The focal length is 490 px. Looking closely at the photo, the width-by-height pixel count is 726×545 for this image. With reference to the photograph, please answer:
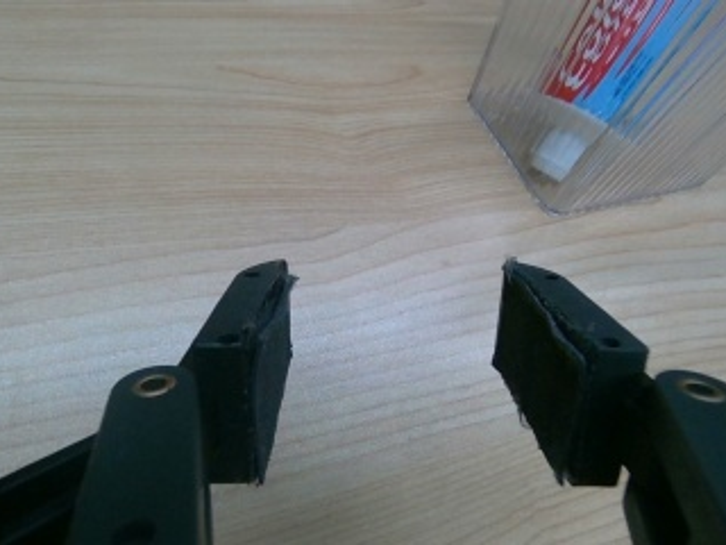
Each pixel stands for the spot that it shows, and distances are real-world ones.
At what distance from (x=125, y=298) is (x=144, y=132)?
74mm

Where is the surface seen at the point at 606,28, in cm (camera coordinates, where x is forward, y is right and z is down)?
(16.3, 8.0, -8.0)

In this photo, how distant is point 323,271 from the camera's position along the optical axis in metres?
0.17

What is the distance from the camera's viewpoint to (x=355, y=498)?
136mm

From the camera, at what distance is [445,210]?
20.1 centimetres

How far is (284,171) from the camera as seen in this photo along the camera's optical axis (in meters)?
0.19

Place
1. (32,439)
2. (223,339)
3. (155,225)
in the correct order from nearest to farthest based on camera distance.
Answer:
(223,339), (32,439), (155,225)

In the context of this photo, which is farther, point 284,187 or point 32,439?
point 284,187

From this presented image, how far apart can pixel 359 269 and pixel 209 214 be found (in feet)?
0.19

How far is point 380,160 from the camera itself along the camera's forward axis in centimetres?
20.9

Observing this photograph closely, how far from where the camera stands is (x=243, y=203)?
0.597 ft

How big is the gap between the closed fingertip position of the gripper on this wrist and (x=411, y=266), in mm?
71

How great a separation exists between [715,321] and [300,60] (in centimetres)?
21.2

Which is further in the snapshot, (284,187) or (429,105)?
(429,105)

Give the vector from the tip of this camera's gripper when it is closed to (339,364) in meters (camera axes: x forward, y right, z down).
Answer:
(0.043, -0.014, 0.022)

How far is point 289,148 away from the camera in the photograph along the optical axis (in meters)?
0.20

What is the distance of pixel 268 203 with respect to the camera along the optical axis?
185mm

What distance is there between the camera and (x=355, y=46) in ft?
0.82

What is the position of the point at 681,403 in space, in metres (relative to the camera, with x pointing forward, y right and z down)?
(0.064, 0.041, 0.017)

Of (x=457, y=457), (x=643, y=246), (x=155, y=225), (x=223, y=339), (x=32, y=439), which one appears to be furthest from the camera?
(x=643, y=246)

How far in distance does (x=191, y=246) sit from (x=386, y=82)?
0.13m

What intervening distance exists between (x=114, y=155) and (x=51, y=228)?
0.123ft

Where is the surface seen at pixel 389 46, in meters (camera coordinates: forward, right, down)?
(0.255, 0.013, -0.117)

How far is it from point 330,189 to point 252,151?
0.04 metres

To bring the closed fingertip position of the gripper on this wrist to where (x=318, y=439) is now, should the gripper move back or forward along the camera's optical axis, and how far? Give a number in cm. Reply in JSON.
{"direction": "forward", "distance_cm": 2.9}

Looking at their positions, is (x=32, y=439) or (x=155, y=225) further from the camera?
(x=155, y=225)

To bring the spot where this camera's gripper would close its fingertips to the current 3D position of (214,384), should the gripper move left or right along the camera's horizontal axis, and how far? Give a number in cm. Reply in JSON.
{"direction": "left", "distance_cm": 2.8}
